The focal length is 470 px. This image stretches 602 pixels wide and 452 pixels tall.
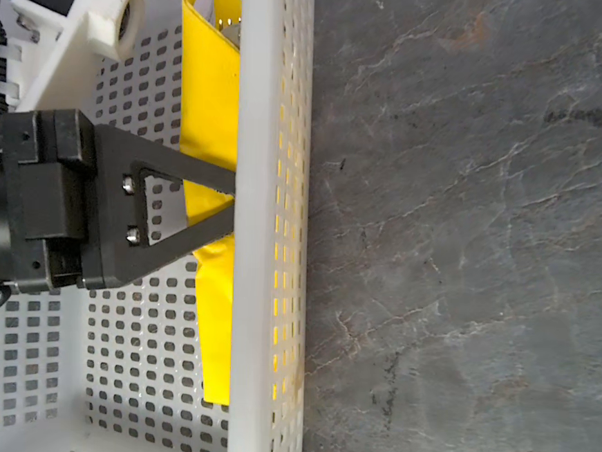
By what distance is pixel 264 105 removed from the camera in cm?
14.9

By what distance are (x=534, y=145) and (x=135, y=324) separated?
25.0 centimetres

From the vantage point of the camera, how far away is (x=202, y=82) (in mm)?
234

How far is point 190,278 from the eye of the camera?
287 mm

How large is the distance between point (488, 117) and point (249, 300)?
139mm

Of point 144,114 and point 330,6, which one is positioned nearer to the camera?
point 330,6

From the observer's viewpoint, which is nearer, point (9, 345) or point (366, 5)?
point (366, 5)

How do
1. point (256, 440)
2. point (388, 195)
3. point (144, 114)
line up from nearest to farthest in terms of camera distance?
point (256, 440), point (388, 195), point (144, 114)

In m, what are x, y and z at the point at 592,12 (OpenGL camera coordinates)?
(0.114, 0.077, -0.206)

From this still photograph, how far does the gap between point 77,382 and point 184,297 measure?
0.386ft

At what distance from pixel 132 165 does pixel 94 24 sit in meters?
0.061

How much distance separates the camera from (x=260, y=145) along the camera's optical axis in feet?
0.484

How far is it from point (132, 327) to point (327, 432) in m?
0.153

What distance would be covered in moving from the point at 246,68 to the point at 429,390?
15.3cm

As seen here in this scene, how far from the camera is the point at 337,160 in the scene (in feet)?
0.824

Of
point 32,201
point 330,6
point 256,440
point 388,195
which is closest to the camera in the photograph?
point 256,440

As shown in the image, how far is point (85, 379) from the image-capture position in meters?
0.325

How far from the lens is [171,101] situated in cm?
31.2

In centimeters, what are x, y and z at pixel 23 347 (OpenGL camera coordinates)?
(-18.5, -7.5, -28.8)

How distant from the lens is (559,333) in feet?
0.643

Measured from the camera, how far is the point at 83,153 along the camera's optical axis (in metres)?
0.179

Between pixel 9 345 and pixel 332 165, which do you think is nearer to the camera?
pixel 332 165

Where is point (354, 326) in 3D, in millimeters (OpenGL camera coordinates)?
(26, -48, -236)
